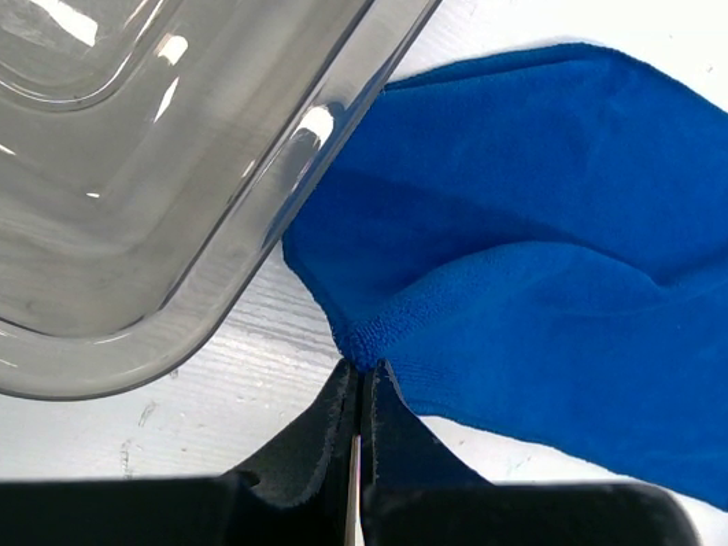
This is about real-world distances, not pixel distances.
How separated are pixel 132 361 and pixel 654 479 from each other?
0.404m

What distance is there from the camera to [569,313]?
1.073 feet

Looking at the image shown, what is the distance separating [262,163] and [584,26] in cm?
22.4

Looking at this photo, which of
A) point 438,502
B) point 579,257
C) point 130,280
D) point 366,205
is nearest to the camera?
point 438,502

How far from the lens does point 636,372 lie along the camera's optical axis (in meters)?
0.367

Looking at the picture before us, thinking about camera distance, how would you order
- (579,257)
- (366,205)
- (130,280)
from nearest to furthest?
(130,280) < (366,205) < (579,257)

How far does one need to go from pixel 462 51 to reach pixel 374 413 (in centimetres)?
21.7

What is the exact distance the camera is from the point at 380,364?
13.6 cm

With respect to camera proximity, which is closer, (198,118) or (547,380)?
(198,118)

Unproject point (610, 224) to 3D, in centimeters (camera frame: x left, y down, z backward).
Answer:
(-15.6, -3.1, -32.7)

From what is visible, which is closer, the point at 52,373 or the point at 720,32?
the point at 52,373

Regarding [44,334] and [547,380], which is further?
[547,380]

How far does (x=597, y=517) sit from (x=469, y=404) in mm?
280

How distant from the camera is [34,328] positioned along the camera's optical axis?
0.148 metres

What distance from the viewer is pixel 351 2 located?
237 mm

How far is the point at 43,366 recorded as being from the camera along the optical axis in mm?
145

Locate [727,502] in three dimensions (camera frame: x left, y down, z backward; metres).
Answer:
(-0.320, 0.203, -0.446)

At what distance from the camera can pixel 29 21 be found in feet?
0.645

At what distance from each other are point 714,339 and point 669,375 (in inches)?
1.99

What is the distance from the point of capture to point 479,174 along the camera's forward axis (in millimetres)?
285

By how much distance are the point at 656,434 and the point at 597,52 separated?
27.7cm

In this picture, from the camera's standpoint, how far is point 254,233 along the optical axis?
15.9 centimetres

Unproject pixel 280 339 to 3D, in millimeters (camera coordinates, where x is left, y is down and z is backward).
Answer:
(40, 32, -263)
